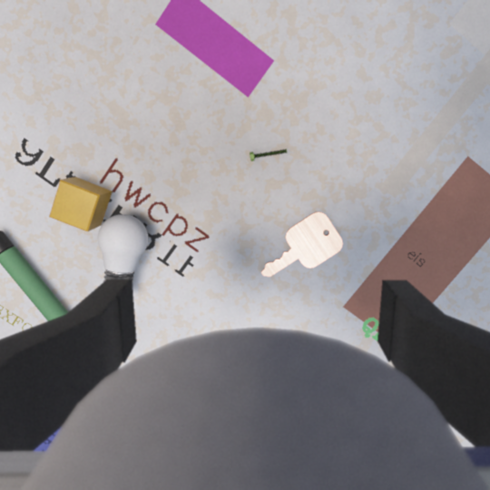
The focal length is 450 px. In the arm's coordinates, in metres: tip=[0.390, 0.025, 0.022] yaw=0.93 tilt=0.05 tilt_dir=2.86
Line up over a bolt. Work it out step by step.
Bolt: pixel (266, 154)
Where the gripper would land: (262, 243)
Gap right in the image ≈ 0.002 m
Gap up in the image ≈ 0.053 m
Image right, in the arm's axes = (cos(yaw), sin(yaw)) = (cos(0.93), sin(0.93)) = (0.598, 0.802)
Image up, in the arm's axes = (-sin(yaw), cos(yaw)) = (-0.802, 0.598)
Move = gap right × image right + gap up × image up = 0.002 × (0.598, 0.802) + 0.053 × (-0.802, 0.598) = (-0.041, 0.033) m
New position = tip + move = (0.390, 0.025) + (-0.041, 0.033) = (0.349, 0.058) m
Length of the move = √((-0.041)² + 0.033²) = 0.053 m
Lined up already (within 0.02 m)? 0.053 ≥ 0.02, so no
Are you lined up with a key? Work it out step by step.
Key: pixel (308, 243)
Where the gripper would land: (262, 243)
Gap right in the image ≈ 0.028 m
Gap up in the image ≈ 0.001 m
Image right, in the arm's axes = (cos(yaw), sin(yaw)) = (cos(0.93), sin(0.93)) = (0.598, 0.802)
Image up, in the arm's axes = (-sin(yaw), cos(yaw)) = (-0.802, 0.598)
Move = gap right × image right + gap up × image up = 0.028 × (0.598, 0.802) + 0.001 × (-0.802, 0.598) = (0.016, 0.023) m
New position = tip + move = (0.390, 0.025) + (0.016, 0.023) = (0.406, 0.048) m
Length of the move = √(0.016² + 0.023²) = 0.028 m
Lined up (within 0.02 m)? 0.028 ≥ 0.02, so no
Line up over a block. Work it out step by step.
Block: pixel (80, 203)
Where the gripper would land: (262, 243)
Gap right in the image ≈ -0.098 m
Gap up in the image ≈ 0.026 m
Image right, in the arm's axes = (cos(yaw), sin(yaw)) = (cos(0.93), sin(0.93)) = (0.598, 0.802)
Image up, in the arm's axes = (-sin(yaw), cos(yaw)) = (-0.802, 0.598)
Move = gap right × image right + gap up × image up = -0.098 × (0.598, 0.802) + 0.026 × (-0.802, 0.598) = (-0.079, -0.063) m
New position = tip + move = (0.390, 0.025) + (-0.079, -0.063) = (0.311, -0.038) m
Length of the move = √((-0.079)² + (-0.063)²) = 0.101 m
Lined up already (within 0.02 m)? 0.101 ≥ 0.02, so no
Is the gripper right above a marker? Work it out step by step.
Marker: pixel (24, 275)
Where the gripper would land: (262, 243)
Gap right in the image ≈ -0.139 m
Gap up in the image ≈ -0.018 m
Image right, in the arm's axes = (cos(yaw), sin(yaw)) = (cos(0.93), sin(0.93)) = (0.598, 0.802)
Image up, in the arm's axes = (-sin(yaw), cos(yaw)) = (-0.802, 0.598)
Move = gap right × image right + gap up × image up = -0.139 × (0.598, 0.802) + (-0.018) × (-0.802, 0.598) = (-0.069, -0.122) m
New position = tip + move = (0.390, 0.025) + (-0.069, -0.122) = (0.321, -0.097) m
Length of the move = √((-0.069)² + (-0.122)²) = 0.140 m
Lined up (within 0.02 m)? 0.140 ≥ 0.02, so no
